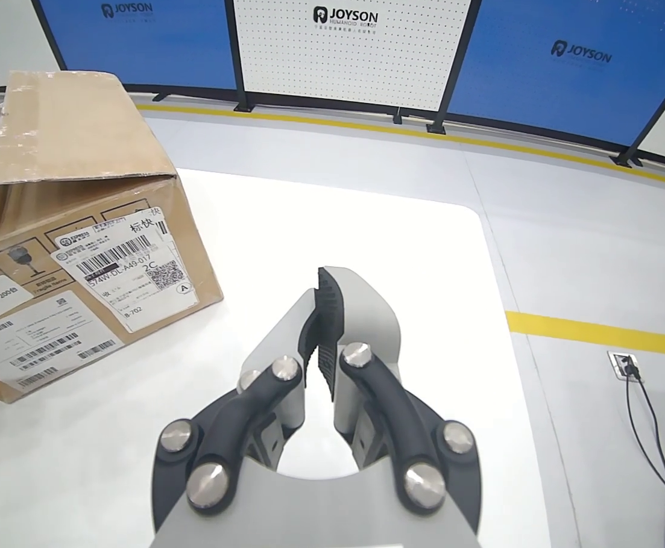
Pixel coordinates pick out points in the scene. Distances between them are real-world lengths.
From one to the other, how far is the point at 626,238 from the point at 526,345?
113.9 cm

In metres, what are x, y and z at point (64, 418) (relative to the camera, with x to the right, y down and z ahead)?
(-0.247, 0.135, 0.259)

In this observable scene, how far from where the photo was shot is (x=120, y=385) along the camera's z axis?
280mm

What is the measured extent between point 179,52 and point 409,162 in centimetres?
177.7

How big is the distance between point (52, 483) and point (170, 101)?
2.666 m

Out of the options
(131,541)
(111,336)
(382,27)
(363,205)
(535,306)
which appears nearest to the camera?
(131,541)

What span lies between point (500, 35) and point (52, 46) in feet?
10.297

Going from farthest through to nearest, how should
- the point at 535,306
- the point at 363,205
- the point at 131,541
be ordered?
the point at 535,306, the point at 363,205, the point at 131,541

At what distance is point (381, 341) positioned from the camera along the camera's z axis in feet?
0.322

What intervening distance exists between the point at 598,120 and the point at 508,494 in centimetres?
291.2

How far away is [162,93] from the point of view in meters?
2.167

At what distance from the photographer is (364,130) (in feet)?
6.733

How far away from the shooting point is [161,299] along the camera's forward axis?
29.1 cm

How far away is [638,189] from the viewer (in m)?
1.904

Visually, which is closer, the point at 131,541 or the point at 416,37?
the point at 131,541

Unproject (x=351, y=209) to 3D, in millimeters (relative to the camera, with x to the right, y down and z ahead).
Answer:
(30, -96, 456)

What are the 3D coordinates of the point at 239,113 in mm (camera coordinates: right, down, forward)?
(-687, -1167, 2103)

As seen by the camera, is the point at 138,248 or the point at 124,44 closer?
the point at 138,248

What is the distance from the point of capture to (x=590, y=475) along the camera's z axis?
0.879m

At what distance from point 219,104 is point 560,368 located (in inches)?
104.10

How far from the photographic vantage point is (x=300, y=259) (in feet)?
1.284

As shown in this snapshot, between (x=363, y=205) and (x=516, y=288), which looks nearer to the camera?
(x=363, y=205)

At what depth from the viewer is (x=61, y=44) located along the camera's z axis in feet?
6.254
